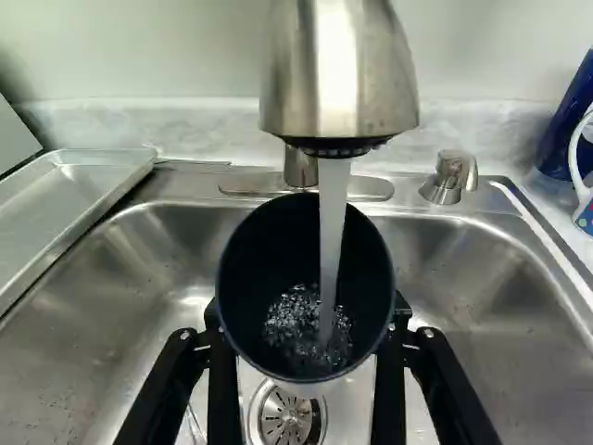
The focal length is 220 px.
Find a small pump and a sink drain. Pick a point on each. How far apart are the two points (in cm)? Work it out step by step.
Small pump: at (451, 176), depth ~ 27.6 cm
Sink drain: at (283, 417), depth ~ 31.5 cm
Gap across the image ~ 39.9 cm
Depth gap = 31.5 - 27.6 = 3.9 cm
Distance = sqrt(gap across the image**2 + depth gap**2) = sqrt(39.9**2 + 3.9**2) = 40.1 cm
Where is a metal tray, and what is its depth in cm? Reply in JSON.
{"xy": [69, 199], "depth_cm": 33.2}
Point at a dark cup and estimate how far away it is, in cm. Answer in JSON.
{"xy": [243, 278], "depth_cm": 13.4}
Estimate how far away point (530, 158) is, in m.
0.336
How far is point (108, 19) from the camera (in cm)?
29.4
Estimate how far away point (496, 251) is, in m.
0.263
